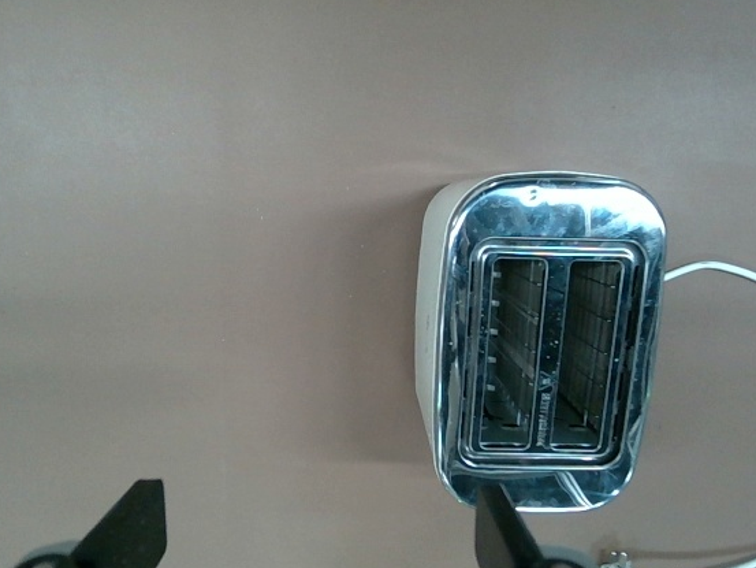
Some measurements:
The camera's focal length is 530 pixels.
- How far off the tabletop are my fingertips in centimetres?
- 38.6 centimetres
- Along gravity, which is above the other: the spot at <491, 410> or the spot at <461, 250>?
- the spot at <461, 250>
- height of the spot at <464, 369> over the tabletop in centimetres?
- 17.7 centimetres
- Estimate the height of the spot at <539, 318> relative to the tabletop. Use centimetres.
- 18.1 centimetres
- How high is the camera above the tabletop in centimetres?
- 53.5 centimetres
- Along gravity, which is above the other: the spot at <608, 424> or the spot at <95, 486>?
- the spot at <608, 424>
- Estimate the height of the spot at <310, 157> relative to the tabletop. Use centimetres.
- 0.0 centimetres
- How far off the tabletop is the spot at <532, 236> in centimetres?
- 18.5 centimetres
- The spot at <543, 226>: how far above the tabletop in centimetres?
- 18.4 centimetres
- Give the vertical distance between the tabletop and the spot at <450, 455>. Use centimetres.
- 17.8 centimetres
